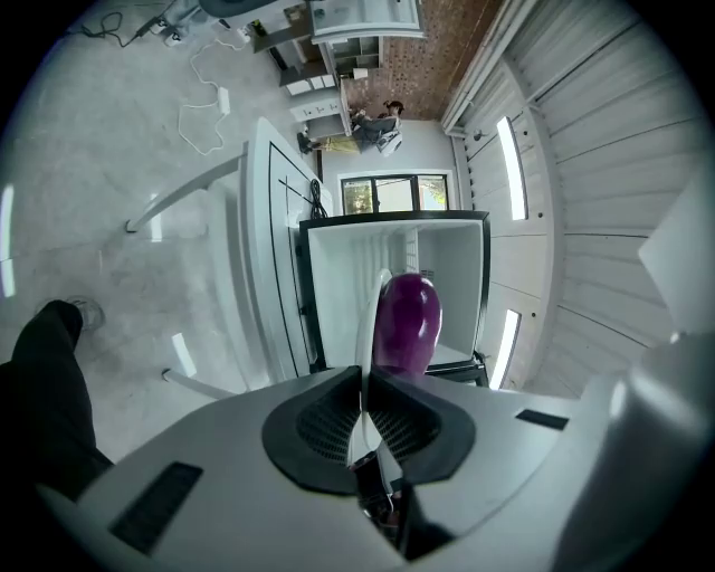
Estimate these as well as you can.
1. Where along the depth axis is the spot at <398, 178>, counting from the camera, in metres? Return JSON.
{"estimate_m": 3.0}
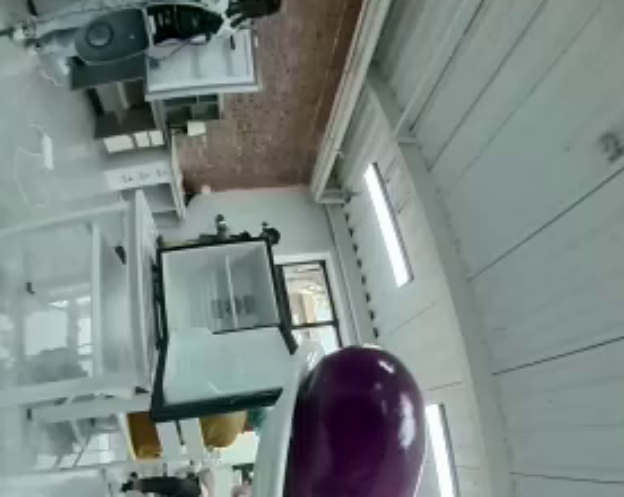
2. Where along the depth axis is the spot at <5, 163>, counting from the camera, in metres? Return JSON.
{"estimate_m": 1.5}
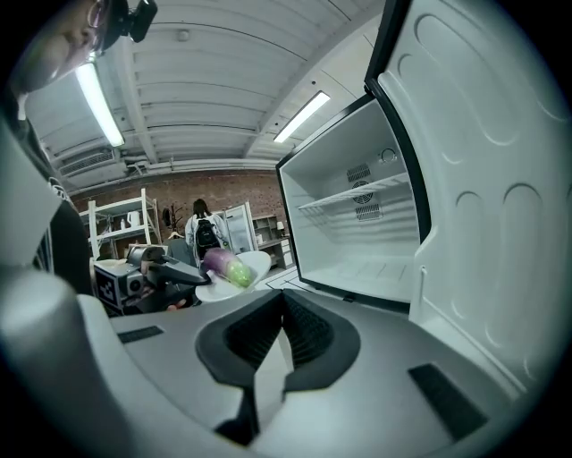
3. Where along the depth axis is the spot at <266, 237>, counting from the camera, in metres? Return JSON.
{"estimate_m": 3.2}
